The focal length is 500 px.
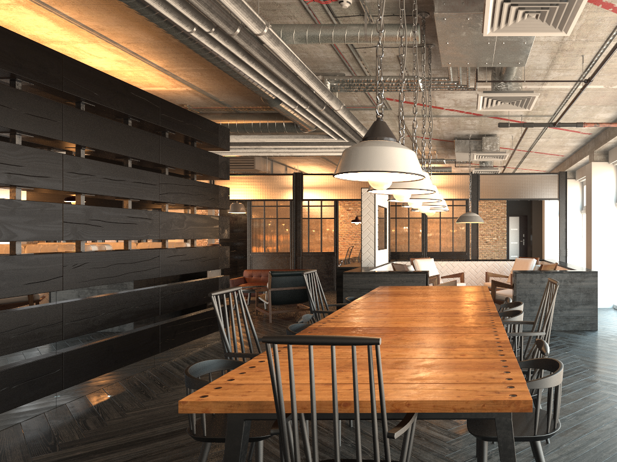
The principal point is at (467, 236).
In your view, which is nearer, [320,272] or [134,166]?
[134,166]

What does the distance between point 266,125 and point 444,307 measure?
4482mm

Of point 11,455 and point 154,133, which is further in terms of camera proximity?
point 154,133

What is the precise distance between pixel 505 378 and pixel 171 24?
11.2ft

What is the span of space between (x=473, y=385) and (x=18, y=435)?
347 centimetres

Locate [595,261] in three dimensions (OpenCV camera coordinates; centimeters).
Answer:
(234, 46, 916)

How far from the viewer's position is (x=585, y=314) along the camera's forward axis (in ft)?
22.9

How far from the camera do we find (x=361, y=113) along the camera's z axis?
723 centimetres

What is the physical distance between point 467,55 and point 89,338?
13.1 feet

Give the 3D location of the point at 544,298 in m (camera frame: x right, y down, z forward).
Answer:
(0.54, 0.44, 3.49)

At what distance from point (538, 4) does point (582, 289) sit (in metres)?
4.60

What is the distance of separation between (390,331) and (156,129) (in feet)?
13.4

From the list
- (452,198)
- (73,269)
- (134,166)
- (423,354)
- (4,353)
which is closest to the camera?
(423,354)

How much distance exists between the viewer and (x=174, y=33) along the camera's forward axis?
361 cm

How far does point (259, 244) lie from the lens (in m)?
12.2

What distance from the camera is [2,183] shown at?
11.1 ft

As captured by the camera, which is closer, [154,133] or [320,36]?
[320,36]

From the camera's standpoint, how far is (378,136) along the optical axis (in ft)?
6.32

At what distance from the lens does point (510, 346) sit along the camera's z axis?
240 cm

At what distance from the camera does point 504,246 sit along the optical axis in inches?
628

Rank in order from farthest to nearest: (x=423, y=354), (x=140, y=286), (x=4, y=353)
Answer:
(x=140, y=286), (x=4, y=353), (x=423, y=354)

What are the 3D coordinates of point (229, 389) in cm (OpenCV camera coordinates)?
(-83, 54, 174)

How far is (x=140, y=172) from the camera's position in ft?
15.7
